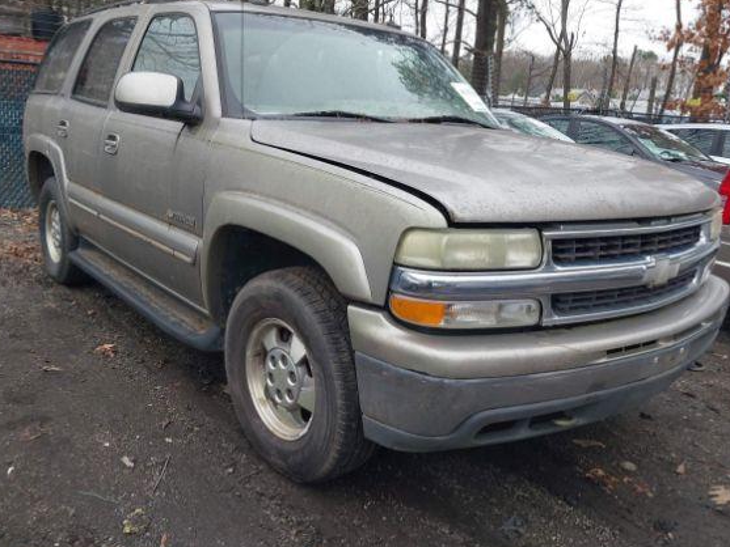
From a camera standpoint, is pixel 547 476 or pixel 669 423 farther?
pixel 669 423

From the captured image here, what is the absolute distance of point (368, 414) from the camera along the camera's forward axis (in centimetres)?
227

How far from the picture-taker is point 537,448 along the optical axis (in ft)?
10.5

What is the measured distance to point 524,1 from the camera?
22032 mm

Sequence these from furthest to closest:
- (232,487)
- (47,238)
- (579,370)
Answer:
1. (47,238)
2. (232,487)
3. (579,370)

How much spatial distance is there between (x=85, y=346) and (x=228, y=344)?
5.42 feet

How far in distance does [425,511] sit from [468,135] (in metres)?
1.70

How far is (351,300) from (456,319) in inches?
14.8

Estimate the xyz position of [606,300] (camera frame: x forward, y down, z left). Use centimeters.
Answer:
(239, 9, -85)

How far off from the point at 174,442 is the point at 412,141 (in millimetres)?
1719

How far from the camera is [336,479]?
9.24 feet

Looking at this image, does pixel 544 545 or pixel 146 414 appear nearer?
pixel 544 545

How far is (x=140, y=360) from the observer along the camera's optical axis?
3.98m

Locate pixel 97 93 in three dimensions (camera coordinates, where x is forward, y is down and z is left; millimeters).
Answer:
(4278, -1144, 1696)

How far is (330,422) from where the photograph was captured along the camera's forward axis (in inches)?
95.8

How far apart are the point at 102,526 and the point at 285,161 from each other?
1514 millimetres

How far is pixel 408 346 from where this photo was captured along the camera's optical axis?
6.92 ft

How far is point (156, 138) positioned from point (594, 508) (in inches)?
105

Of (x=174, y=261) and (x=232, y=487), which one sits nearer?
(x=232, y=487)

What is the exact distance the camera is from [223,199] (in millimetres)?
2862

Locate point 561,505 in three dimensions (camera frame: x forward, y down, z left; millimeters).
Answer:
(2745, 941, -795)

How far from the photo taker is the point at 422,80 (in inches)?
152

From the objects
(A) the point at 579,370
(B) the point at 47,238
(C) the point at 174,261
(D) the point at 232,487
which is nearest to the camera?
(A) the point at 579,370
